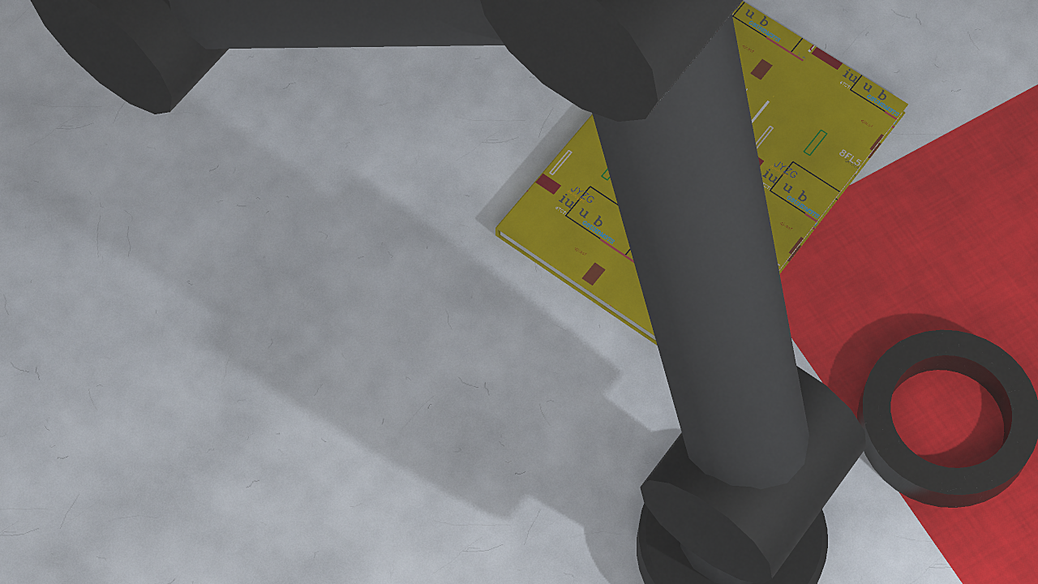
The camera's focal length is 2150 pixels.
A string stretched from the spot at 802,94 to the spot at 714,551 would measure 0.4 m.
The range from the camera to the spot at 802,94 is 1.5 m.
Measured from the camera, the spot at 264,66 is 1.5 m away.
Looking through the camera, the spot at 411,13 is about 0.9 m away.
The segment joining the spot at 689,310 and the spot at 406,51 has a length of 0.5 m.
